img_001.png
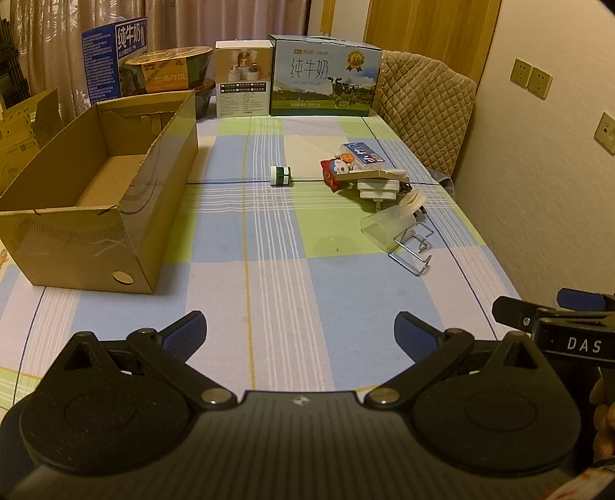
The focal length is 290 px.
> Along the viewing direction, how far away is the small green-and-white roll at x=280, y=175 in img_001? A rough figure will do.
That's 45 centimetres.
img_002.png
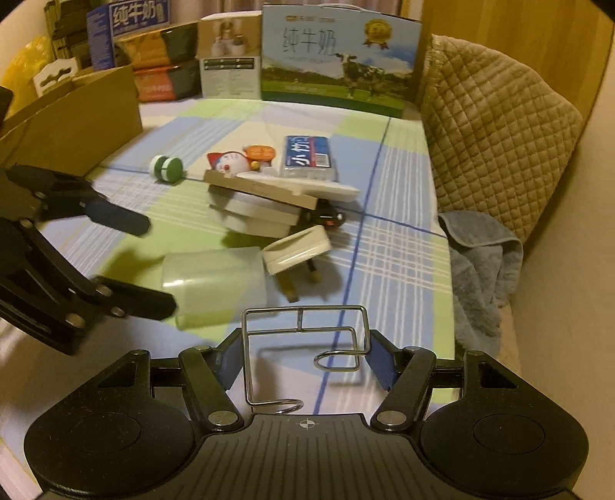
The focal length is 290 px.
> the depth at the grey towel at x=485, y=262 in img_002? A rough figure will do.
It's 56 centimetres away.
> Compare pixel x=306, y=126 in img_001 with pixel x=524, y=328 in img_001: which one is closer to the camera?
Pixel x=524, y=328 in img_001, by the look of it.
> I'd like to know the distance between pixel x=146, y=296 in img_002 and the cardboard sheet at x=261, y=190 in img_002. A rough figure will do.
About 11 centimetres.
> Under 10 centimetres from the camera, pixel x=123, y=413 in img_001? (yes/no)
Yes.
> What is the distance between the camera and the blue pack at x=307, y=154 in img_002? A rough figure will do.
I'd say 30 centimetres.
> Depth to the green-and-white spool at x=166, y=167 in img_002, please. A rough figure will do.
It's roughly 29 centimetres from the lens.
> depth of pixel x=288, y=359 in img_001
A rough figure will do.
27 centimetres, roughly.
